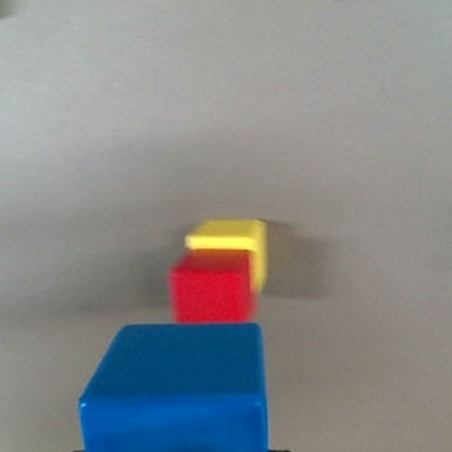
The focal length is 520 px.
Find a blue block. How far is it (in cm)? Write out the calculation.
Pixel: (174, 420)
Endpoints: (84, 435), (267, 435)
Size in the image = 267 - 84 = 183 px
Actual size ≈ 4.8 cm
Distance from the camera = focal length * actual size / size in the image = 520 * 4.8 / 183 = 13.6 cm
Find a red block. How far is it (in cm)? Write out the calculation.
Pixel: (209, 282)
Endpoints: (170, 286), (250, 286)
Size in the image = 250 - 170 = 80 px
Actual size ≈ 5.5 cm
Distance from the camera = focal length * actual size / size in the image = 520 * 5.5 / 80 = 35.8 cm
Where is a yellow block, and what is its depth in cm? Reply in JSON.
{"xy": [216, 234], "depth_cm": 39.7}
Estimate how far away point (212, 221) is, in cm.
43.0
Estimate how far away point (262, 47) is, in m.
0.38
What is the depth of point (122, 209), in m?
0.45
